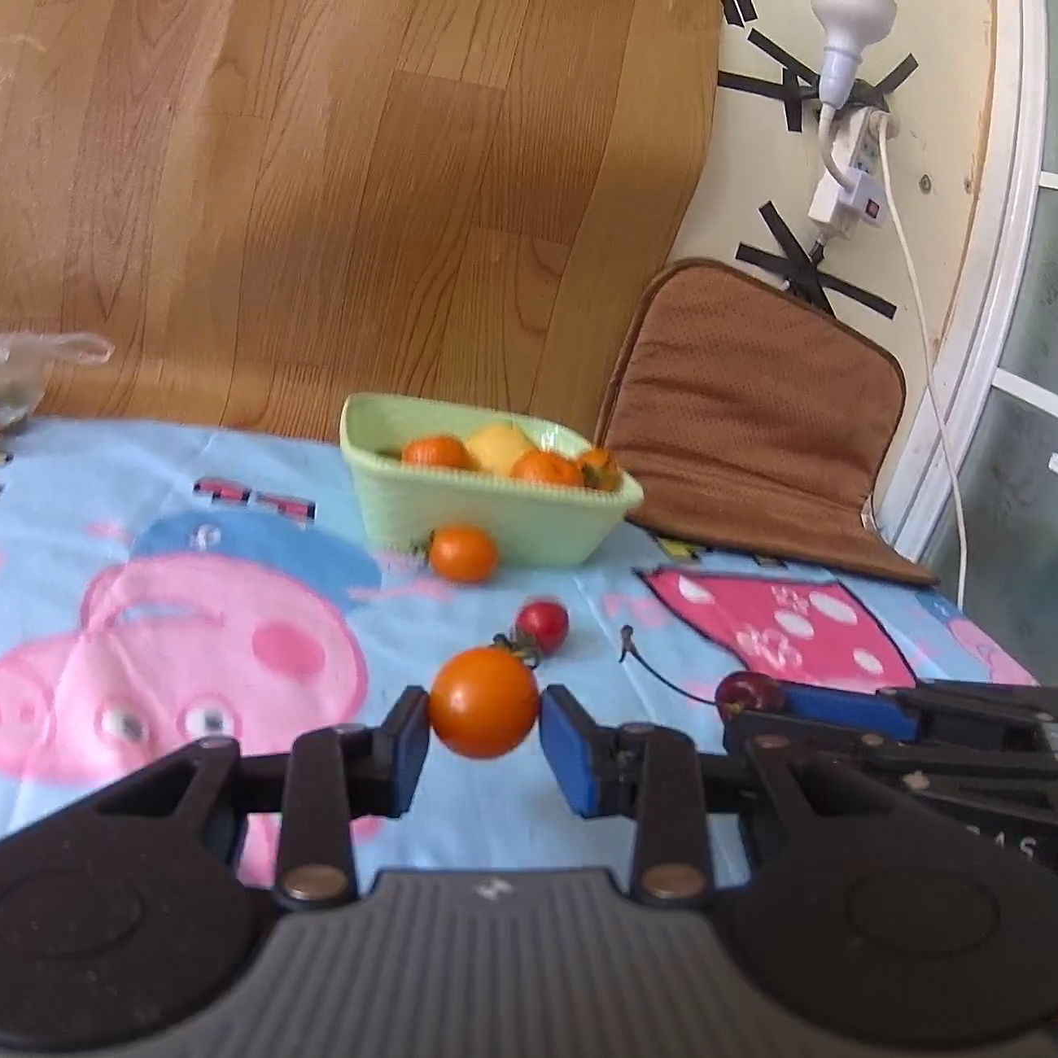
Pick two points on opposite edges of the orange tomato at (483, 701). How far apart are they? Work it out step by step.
Physical size ≈ 2.9 cm
Edge pixels: (468, 649), (499, 757)
Size in the image = √((499 − 468)² + (757 − 649)²) = 112 px
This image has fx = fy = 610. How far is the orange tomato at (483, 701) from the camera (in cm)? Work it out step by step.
Depth = focal length × physical size / size in the image = 610 × 2.9 / 112 = 15.8 cm
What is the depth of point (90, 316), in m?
0.415
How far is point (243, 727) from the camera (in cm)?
19.1
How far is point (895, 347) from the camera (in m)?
0.567
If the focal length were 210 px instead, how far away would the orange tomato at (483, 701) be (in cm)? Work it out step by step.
Depth = focal length × physical size / size in the image = 210 × 2.9 / 112 = 5.4 cm
